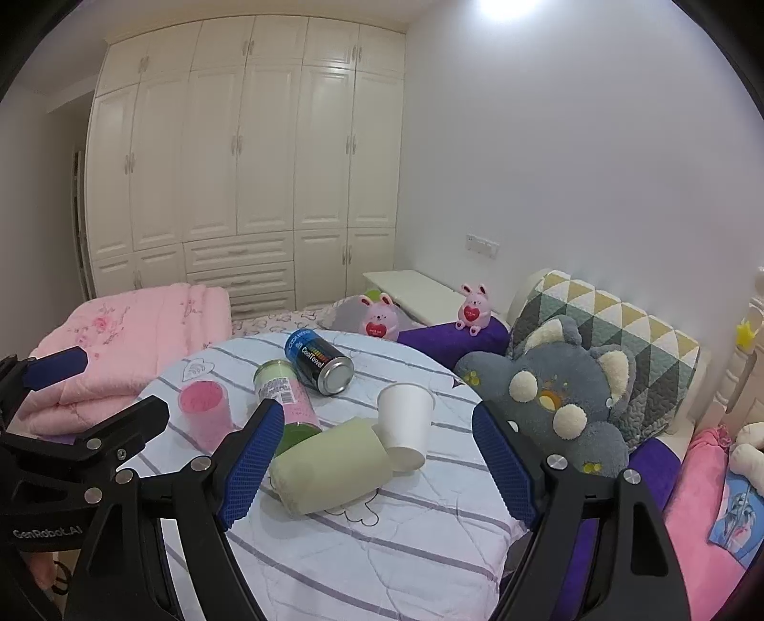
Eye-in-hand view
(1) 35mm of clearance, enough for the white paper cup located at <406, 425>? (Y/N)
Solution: N.
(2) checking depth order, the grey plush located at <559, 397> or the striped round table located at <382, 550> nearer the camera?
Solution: The striped round table.
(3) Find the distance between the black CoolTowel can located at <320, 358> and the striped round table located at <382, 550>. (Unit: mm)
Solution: About 264mm.
